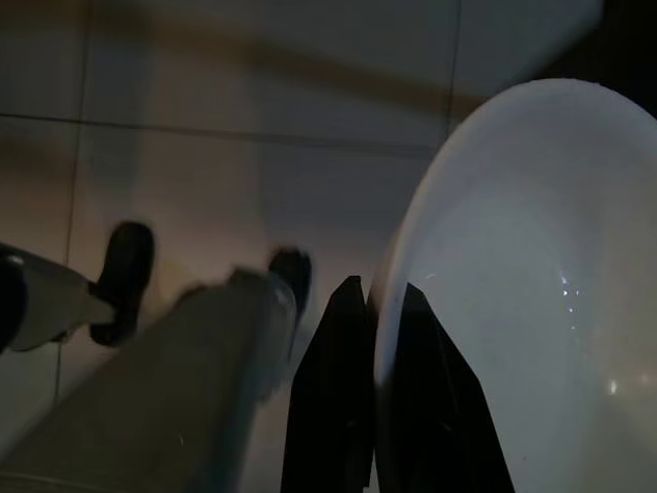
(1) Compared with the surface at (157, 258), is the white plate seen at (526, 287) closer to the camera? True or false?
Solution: true
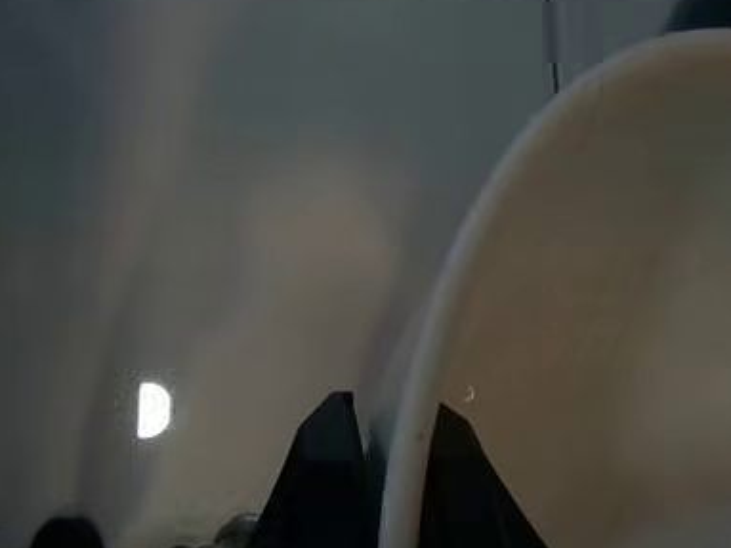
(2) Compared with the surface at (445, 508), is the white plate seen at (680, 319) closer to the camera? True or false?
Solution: false
